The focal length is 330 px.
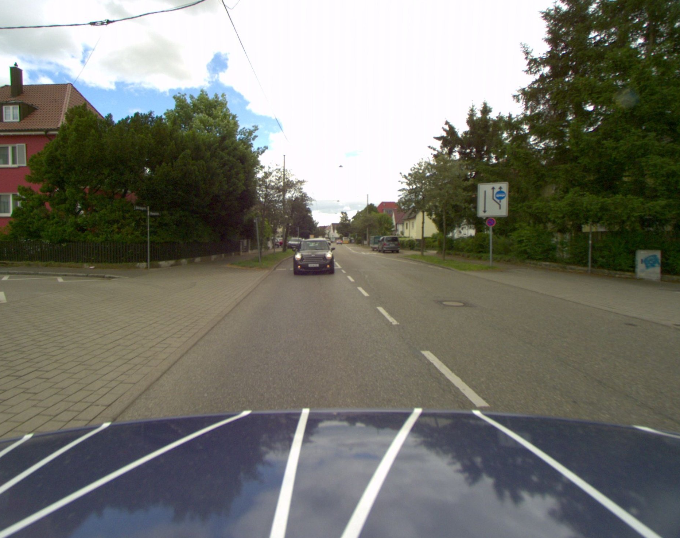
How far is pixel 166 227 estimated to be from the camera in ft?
52.4

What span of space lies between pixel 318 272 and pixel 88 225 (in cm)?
1004

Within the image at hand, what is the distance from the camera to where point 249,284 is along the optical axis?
1190 cm

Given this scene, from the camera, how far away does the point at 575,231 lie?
15687mm

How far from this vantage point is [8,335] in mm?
5108

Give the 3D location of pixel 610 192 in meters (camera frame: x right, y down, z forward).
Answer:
(11.16, -3.25, 14.96)

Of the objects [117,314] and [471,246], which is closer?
[117,314]

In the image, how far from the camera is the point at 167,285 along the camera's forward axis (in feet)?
36.0

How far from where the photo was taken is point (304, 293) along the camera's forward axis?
1031cm

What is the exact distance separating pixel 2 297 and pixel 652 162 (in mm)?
20014

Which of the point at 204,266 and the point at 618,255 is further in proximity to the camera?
the point at 204,266

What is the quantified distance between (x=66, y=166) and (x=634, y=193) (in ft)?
73.5

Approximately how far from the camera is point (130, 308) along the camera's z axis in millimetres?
7571

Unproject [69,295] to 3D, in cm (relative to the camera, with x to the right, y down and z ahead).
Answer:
(-755, 74, 855)

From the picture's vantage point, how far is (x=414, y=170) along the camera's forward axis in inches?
980

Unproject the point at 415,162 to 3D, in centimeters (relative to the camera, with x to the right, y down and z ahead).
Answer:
(533, -782, 2451)

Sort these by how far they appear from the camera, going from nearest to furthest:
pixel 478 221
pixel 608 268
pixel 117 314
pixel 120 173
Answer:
1. pixel 117 314
2. pixel 120 173
3. pixel 608 268
4. pixel 478 221

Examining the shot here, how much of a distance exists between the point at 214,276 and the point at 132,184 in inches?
197

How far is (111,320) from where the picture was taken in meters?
6.40

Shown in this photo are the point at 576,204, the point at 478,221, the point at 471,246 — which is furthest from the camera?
the point at 478,221

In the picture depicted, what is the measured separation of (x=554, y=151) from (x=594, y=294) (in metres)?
9.85

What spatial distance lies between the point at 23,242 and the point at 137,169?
21.3 feet

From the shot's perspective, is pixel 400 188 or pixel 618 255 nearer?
pixel 618 255
